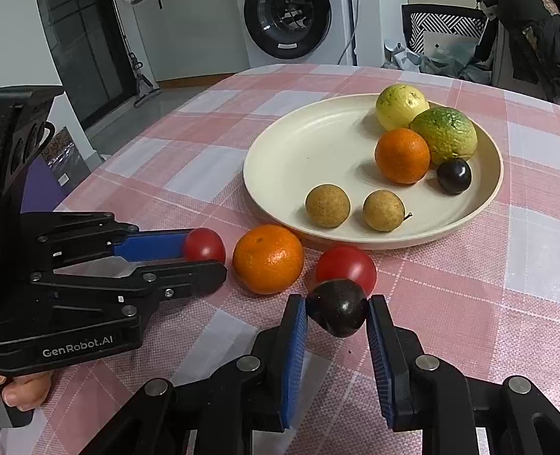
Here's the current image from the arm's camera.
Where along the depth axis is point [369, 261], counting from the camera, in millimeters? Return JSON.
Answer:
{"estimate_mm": 149}
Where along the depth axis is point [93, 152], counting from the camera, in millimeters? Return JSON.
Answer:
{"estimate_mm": 1509}
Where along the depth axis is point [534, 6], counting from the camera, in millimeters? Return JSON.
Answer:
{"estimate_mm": 509}
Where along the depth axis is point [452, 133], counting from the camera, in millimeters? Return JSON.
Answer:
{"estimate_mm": 183}
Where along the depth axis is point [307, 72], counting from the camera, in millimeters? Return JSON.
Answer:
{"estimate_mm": 452}
